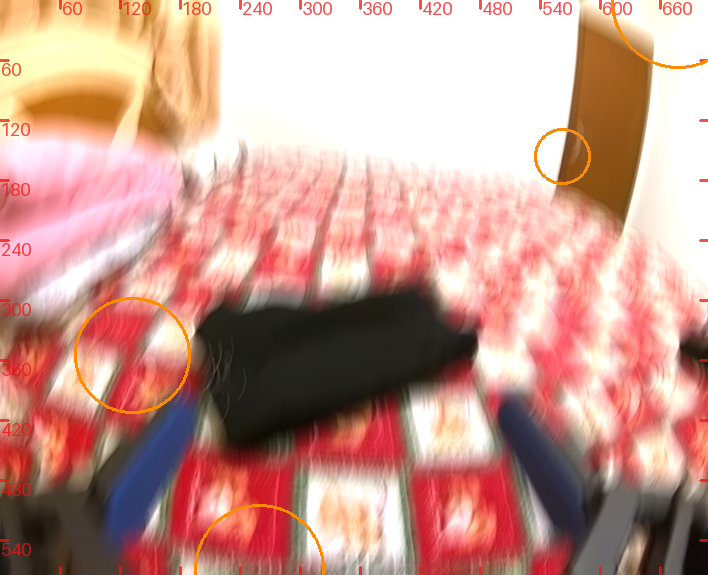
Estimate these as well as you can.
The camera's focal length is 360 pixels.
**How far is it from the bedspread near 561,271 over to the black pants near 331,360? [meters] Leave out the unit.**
0.598

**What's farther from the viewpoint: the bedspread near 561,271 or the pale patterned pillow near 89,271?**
bedspread

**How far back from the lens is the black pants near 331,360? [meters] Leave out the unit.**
0.339

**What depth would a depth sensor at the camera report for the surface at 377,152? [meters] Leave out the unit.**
2.390

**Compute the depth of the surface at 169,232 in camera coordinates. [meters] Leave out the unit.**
0.669

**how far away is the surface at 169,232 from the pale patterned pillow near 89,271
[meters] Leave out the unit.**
0.270

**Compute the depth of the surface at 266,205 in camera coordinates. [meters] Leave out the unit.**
0.871

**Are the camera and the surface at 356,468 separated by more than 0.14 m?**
Yes.

